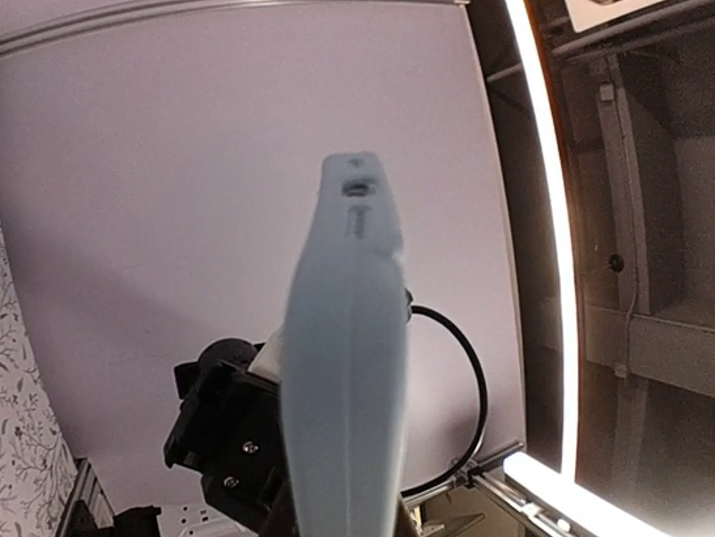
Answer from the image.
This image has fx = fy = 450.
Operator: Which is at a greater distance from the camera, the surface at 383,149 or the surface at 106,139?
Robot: Probably the surface at 383,149.
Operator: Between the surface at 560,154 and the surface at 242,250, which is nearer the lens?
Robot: The nearer one is the surface at 242,250.
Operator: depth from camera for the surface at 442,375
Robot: 0.89 m.
